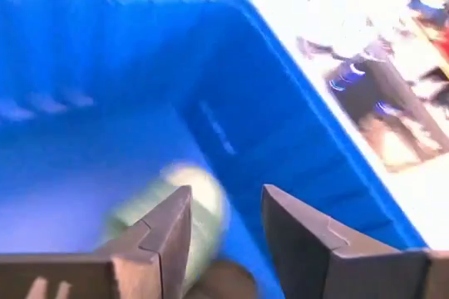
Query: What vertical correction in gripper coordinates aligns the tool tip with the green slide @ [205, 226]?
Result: Down 13.1 cm
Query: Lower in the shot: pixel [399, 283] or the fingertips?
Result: Pixel [399, 283]
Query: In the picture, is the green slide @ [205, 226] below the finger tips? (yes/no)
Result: Yes
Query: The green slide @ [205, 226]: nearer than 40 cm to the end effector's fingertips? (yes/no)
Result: Yes
